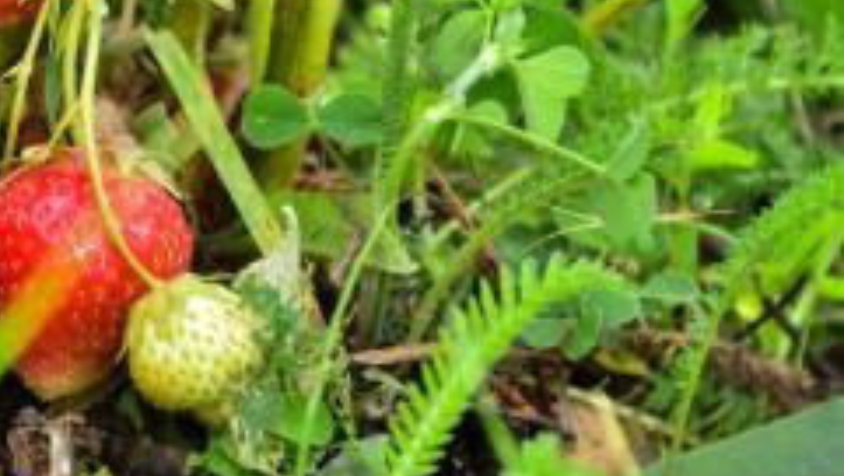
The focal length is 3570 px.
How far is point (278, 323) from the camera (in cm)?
46.6
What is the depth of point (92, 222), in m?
0.473
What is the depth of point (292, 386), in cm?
47.6
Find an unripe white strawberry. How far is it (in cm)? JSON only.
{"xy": [190, 348], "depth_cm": 46.3}
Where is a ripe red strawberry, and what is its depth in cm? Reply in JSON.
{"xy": [71, 260], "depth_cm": 46.8}
